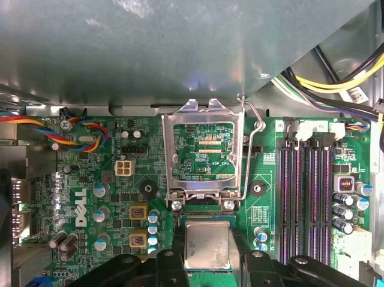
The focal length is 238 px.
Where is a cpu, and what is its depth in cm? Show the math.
Position in the image: (207, 245)
Edge pixels: (207, 221), (207, 268)
Apparent size = 268 − 221 = 47 px
Real size ≈ 3.2 cm
Distance = focal length × real size / apparent size = 238 × 3.2 / 47 = 16.2 cm
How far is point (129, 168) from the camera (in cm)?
15.0
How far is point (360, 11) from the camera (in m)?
0.048
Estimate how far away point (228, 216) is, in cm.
15.9
